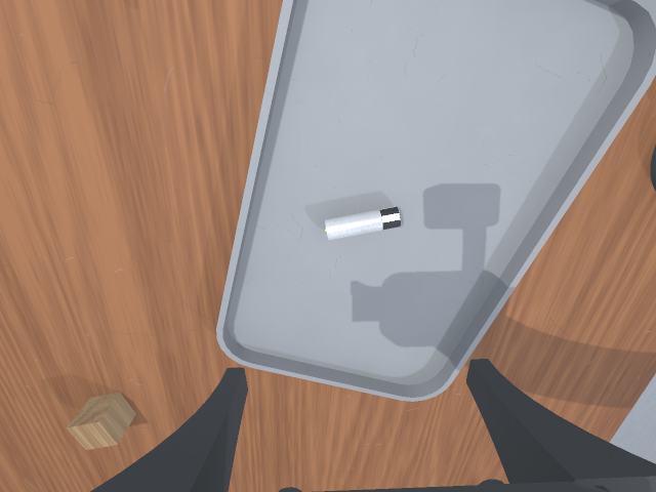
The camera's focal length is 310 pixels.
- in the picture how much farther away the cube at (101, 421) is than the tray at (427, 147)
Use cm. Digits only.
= 7.1
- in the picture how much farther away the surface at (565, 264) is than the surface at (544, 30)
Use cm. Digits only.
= 6.7
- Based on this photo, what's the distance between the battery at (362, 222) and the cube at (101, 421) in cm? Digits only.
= 28.3
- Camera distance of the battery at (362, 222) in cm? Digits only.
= 20.9
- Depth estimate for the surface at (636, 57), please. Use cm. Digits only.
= 17.9
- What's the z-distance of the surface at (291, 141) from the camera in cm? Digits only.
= 20.0
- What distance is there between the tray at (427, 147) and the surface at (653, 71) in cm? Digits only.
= 12.2
